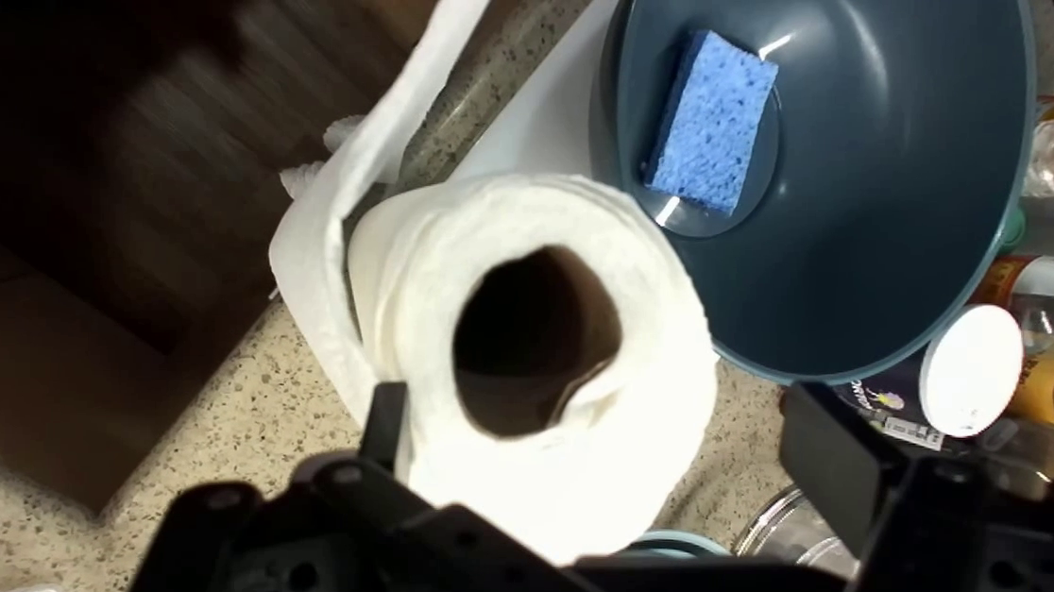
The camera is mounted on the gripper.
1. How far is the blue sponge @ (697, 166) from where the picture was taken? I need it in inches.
Measured from the camera, the blue sponge @ (697, 166) is 18.2 inches away.
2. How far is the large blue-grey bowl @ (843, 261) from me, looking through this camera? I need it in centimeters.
The depth of the large blue-grey bowl @ (843, 261) is 47.3 centimeters.
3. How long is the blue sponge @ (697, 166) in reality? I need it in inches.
The longest measurement of the blue sponge @ (697, 166) is around 4.0 inches.
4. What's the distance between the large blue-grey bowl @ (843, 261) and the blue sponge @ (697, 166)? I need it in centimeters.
As the crow flies, the large blue-grey bowl @ (843, 261) to the blue sponge @ (697, 166) is 12.1 centimeters.
